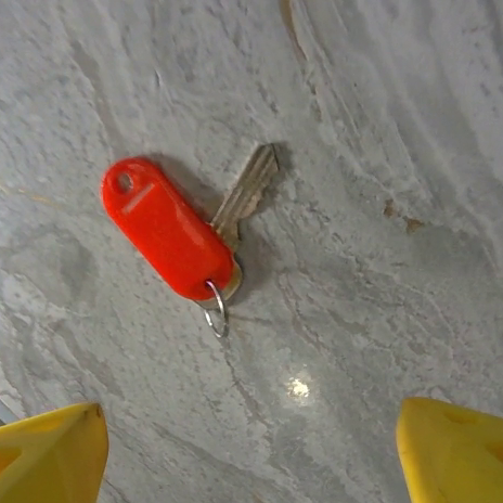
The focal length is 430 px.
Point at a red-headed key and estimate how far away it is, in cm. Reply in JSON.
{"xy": [145, 206], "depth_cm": 12.3}
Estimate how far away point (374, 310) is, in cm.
12.2
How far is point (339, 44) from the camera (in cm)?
10.0
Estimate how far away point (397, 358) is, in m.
0.126
